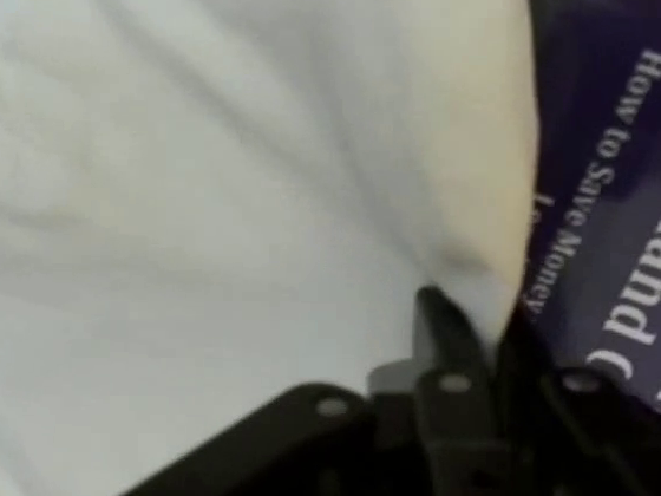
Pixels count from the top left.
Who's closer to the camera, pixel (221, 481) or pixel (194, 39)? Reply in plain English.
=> Pixel (221, 481) is nearer the lens.
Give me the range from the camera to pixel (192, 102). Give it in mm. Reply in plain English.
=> Looks like 177 millimetres.
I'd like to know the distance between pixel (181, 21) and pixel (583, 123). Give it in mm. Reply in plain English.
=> They're about 82 millimetres apart.
